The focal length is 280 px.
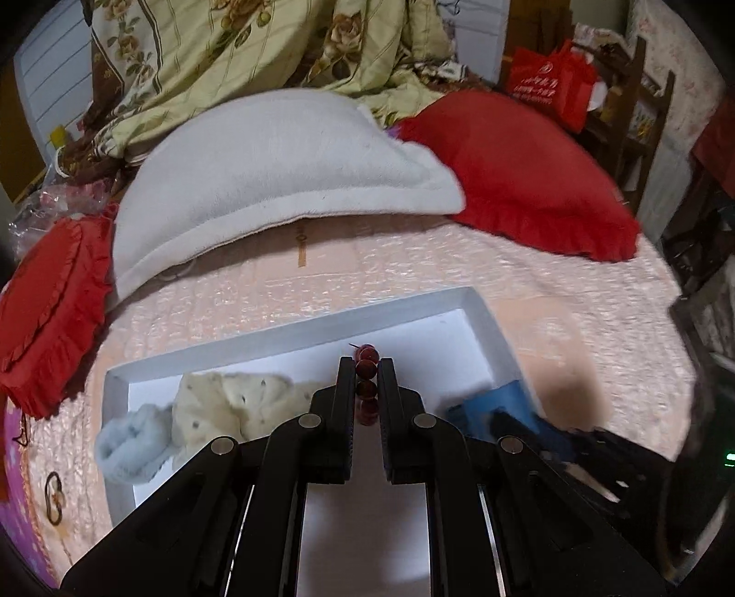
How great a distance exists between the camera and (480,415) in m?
0.151

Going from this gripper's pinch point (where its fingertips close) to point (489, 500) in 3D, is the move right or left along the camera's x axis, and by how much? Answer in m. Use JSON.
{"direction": "right", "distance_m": 0.034}

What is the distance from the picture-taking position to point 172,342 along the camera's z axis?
0.223m

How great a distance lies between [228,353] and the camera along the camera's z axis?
20.2 centimetres

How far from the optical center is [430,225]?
0.291 metres

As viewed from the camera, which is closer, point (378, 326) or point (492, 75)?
point (378, 326)

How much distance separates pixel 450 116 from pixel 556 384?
363 mm

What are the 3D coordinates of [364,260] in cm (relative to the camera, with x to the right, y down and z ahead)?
(0.1, -4.0, 27.3)

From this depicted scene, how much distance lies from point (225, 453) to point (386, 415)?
0.048 m

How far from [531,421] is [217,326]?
0.848ft

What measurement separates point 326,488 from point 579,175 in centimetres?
43.2

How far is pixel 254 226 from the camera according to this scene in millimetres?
225

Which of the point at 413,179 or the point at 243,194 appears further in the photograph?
the point at 413,179

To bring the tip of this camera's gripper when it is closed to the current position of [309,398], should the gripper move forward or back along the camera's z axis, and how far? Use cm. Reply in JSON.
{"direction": "forward", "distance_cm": 4.0}

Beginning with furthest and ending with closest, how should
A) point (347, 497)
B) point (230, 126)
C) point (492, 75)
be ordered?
point (492, 75)
point (230, 126)
point (347, 497)

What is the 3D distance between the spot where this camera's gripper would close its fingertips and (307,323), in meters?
0.084

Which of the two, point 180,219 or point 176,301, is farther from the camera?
point 176,301

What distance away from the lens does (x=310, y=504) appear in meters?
0.155

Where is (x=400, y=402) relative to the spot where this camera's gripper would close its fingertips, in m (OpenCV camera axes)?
(0.012, -0.003, -0.045)

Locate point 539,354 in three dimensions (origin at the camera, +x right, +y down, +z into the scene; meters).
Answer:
(0.155, 0.047, 0.212)

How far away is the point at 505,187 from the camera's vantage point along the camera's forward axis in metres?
0.283

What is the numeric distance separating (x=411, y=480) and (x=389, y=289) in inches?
7.78

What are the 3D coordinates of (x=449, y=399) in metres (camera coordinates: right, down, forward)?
(0.064, 0.074, 0.197)

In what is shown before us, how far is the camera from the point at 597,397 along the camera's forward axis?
0.184 m

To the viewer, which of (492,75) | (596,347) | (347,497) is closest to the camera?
(347,497)

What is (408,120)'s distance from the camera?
42.4cm

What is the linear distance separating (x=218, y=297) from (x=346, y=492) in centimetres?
20.7
